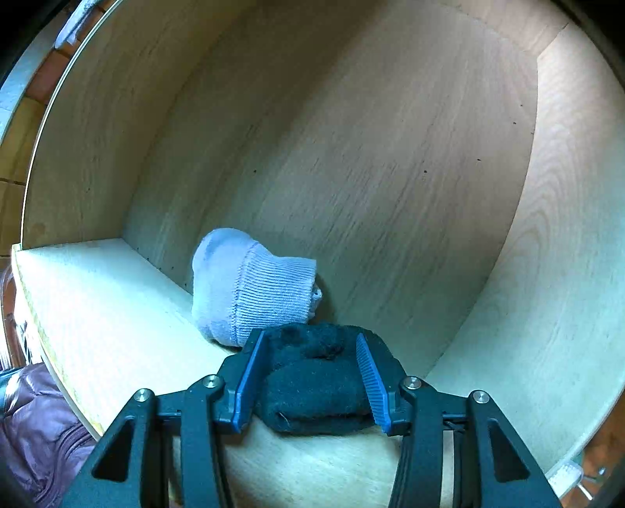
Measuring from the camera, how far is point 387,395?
68mm

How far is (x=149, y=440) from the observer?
0.05 meters

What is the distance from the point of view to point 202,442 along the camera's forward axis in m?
0.05

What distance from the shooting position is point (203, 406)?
6.4 centimetres

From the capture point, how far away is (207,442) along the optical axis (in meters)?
0.05
